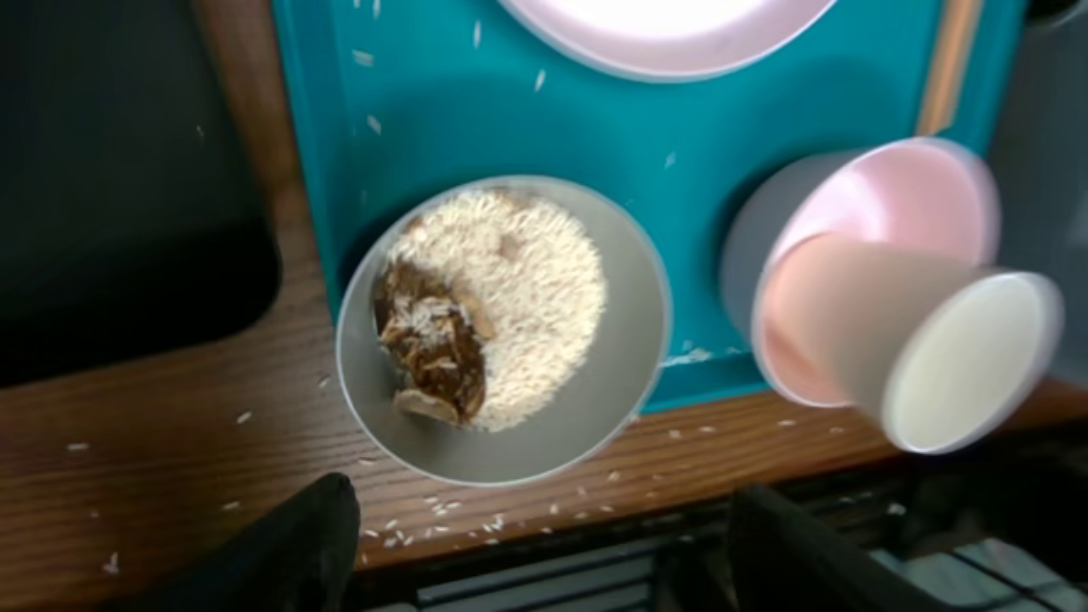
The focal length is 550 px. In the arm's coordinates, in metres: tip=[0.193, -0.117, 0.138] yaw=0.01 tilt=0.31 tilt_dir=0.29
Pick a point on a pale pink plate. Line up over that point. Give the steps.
Pale pink plate: pixel (655, 41)
Going straight down, the gripper lands at: (444, 276)
Gap right in the picture ≈ 0.085 m
Gap up in the picture ≈ 0.085 m
Picture right, in the arm's axes = (cos(yaw), sin(yaw)) = (cos(0.01), sin(0.01)) = (1.000, 0.010)
Picture up, in the arm's axes = (-sin(yaw), cos(yaw)) = (-0.010, 1.000)
Move = gap right × picture right + gap up × picture up = 0.085 × (1.000, 0.010) + 0.085 × (-0.010, 1.000) = (0.084, 0.086) m
Target = tip + move = (0.193, -0.117) + (0.084, 0.086) = (0.277, -0.031) m
Length of the move = √(0.084² + 0.086²) = 0.120 m
Already lined up (within 0.02 m)? 0.120 ≥ 0.02, so no
